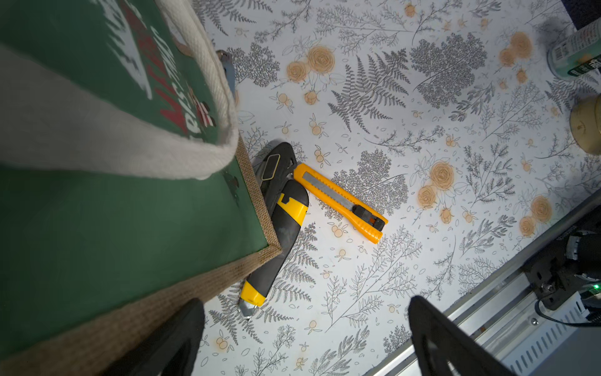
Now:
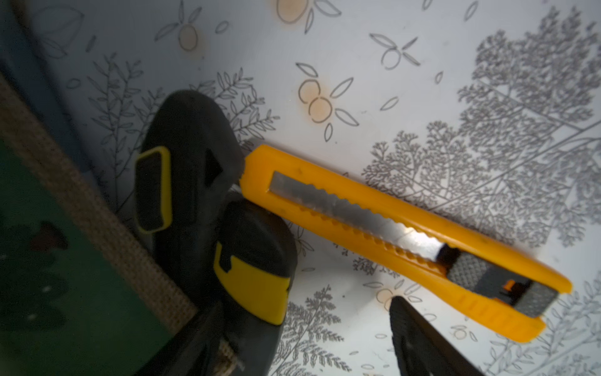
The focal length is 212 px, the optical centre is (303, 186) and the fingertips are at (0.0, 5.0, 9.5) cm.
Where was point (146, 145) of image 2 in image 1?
[273, 152]
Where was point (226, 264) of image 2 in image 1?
[285, 200]
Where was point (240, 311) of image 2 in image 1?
[284, 217]
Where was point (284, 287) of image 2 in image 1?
[305, 210]
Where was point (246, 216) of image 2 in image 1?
[294, 184]
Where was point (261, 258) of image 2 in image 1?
[298, 198]
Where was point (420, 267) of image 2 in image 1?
[346, 210]
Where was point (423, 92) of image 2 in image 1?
[348, 160]
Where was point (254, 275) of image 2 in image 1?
[294, 202]
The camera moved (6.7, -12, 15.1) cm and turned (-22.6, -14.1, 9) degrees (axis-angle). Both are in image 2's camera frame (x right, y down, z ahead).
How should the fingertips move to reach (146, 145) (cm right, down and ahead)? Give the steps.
Match in image 1: (273, 152)
Lens distortion: small
Corrected for the turn = (273, 152) rotated by (22.6, 14.1, -9) degrees = (312, 58)
Shift in x = 312 - 146 = 166 px
Pixels from centre = 312 - 303 = 9 px
Depth = (focal length * move right - pixels from centre * move ahead) / shift = (212 * 6.7 - 9 * 15.1) / 166 = (1420.4 - 135.9) / 166 = 1284.5 / 166 = 7.7 cm
Right of the camera = (x - centre x) * depth / focal length = (146 - 303) * 7.7 / 212 = -5.7 cm
Down from the camera = (y - centre y) * depth / focal length = (145 - 186) * 7.7 / 212 = -1.5 cm
Offset = (right, down, depth) - fingertips = (-5.7, -1.5, 7.7) - (0.0, 5.0, 9.5) = (-5.7, -6.5, -1.8) cm
Between the fingers? no
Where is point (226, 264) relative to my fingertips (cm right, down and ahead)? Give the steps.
Match in image 1: (285, 200)
Lens distortion: small
Corrected for the turn = (285, 200) rotated by (22.6, 14.1, -9) degrees = (334, 112)
Shift in y = 112 - 264 = -152 px
Pixels from centre = 112 - 186 = -74 px
Depth = (focal length * move down - pixels from centre * move ahead) / shift = (212 * (-12) - (-74) * 15.1) / (-152) = (-2544 - (-1117.4)) / (-152) = -1426.6 / (-152) = 9.4 cm
Right of the camera ~ -3.4 cm
Down from the camera ~ 3.2 cm
Offset = (right, down, depth) - fingertips = (-3.4, 3.2, 9.4) - (0.0, 5.0, 9.5) = (-3.4, -1.8, -0.1) cm
Between the fingers? maybe
